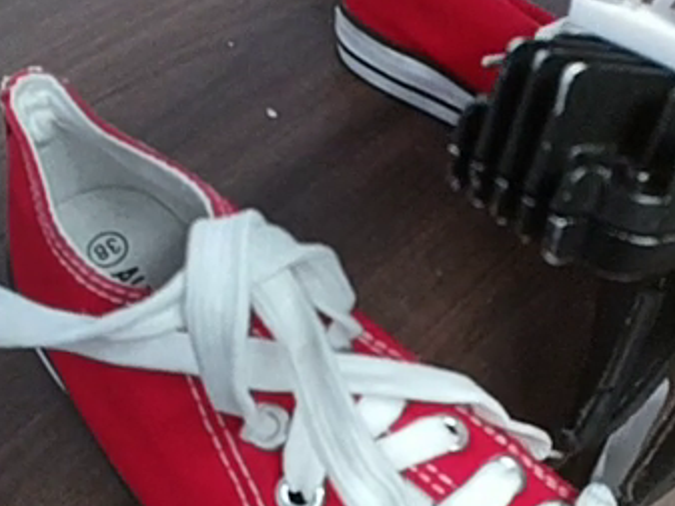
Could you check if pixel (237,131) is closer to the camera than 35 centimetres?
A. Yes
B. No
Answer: A
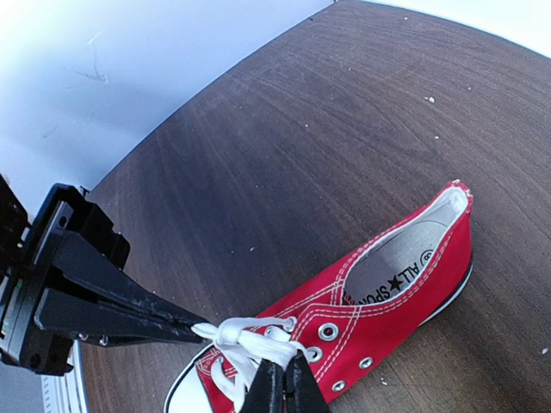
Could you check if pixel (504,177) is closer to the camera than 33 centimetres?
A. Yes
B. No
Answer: A
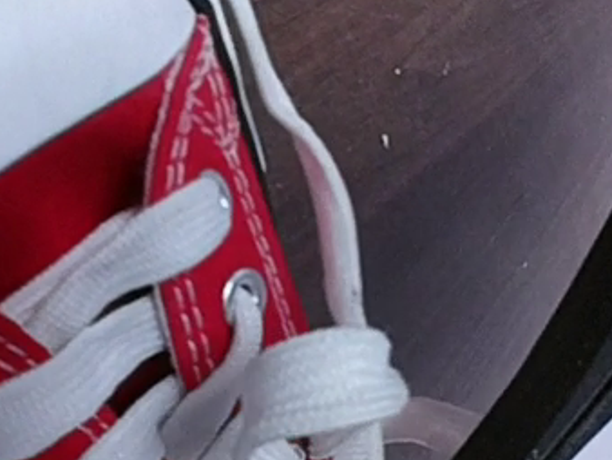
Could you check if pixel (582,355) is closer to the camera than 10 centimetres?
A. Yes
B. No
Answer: A
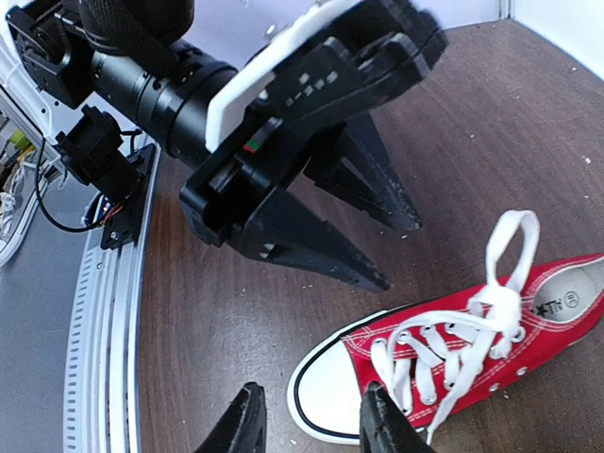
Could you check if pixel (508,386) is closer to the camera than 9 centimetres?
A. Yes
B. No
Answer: B
